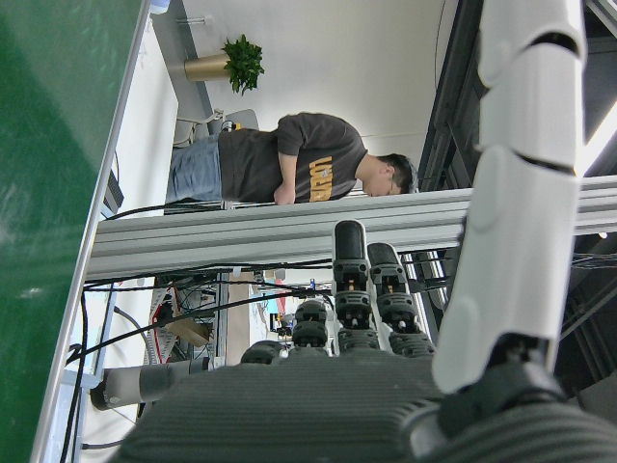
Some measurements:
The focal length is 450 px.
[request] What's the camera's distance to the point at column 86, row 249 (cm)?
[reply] Around 32.6 cm.
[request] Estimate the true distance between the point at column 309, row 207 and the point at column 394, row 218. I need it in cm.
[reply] Straight line: 9.5 cm.
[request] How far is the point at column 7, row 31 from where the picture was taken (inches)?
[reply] It's about 9.3 in away.
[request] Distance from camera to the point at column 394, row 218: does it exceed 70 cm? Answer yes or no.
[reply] no
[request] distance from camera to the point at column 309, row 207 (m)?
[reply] Maybe 0.504 m.
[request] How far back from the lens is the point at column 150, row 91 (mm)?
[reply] About 1388 mm.
